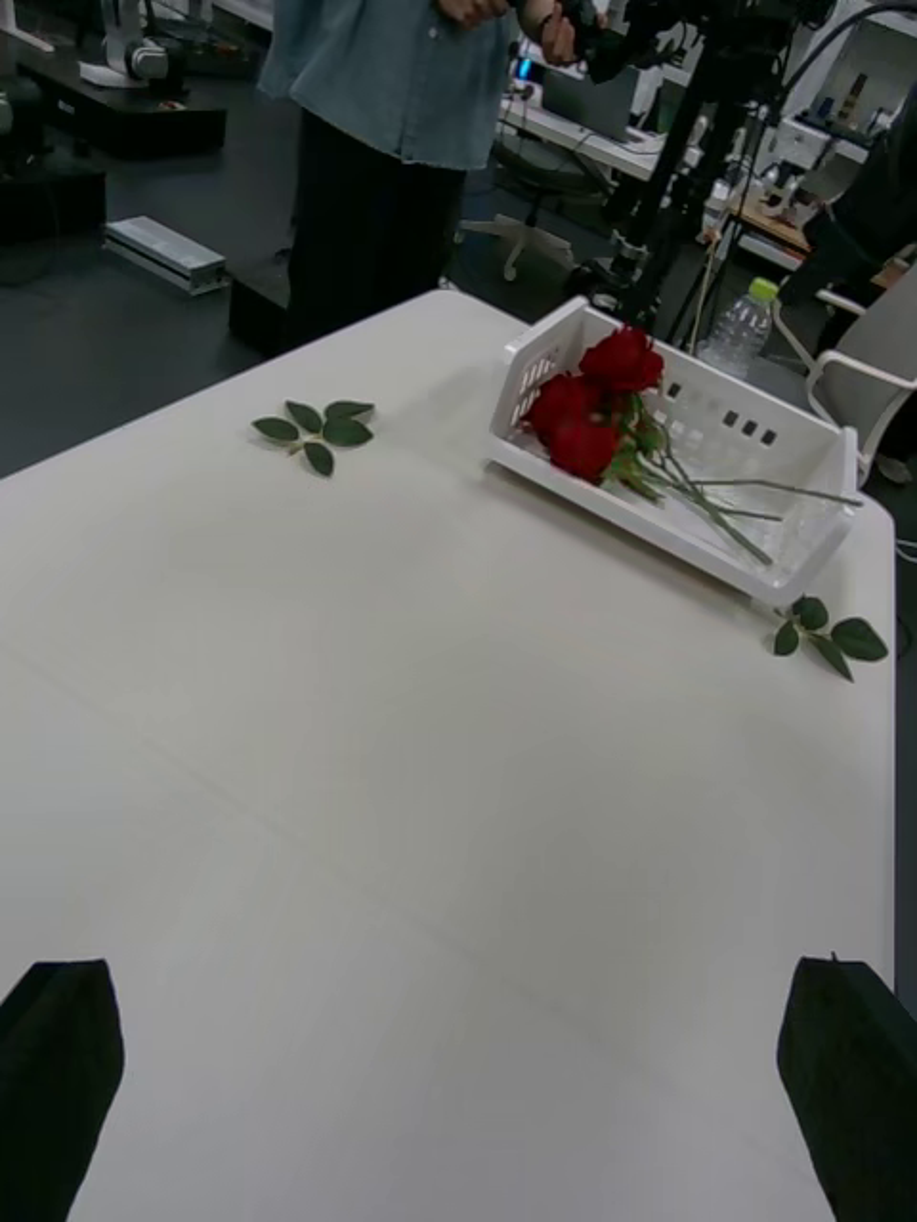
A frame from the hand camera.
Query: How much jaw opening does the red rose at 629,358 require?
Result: roughly 2.8 inches
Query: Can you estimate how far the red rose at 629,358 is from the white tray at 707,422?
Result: roughly 6.5 inches
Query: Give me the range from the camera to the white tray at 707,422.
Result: roughly 35.5 inches
